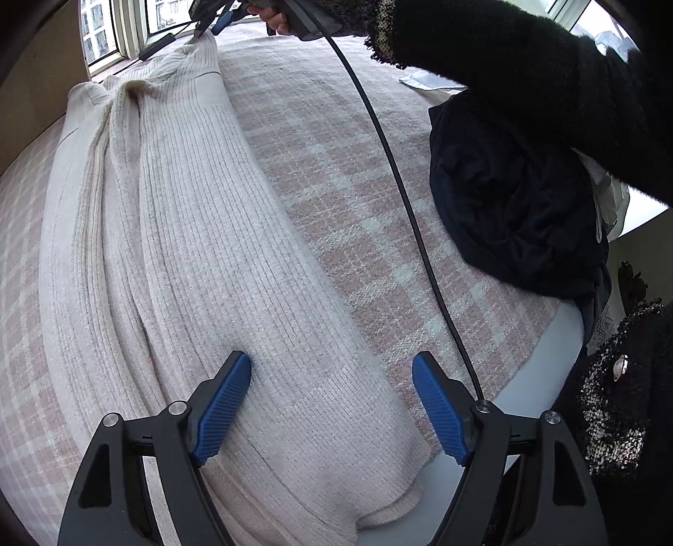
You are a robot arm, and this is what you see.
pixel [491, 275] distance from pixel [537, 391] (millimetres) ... 142
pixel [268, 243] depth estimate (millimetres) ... 159
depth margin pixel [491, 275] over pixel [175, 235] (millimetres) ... 62
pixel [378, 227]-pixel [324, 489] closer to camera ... pixel [324, 489]
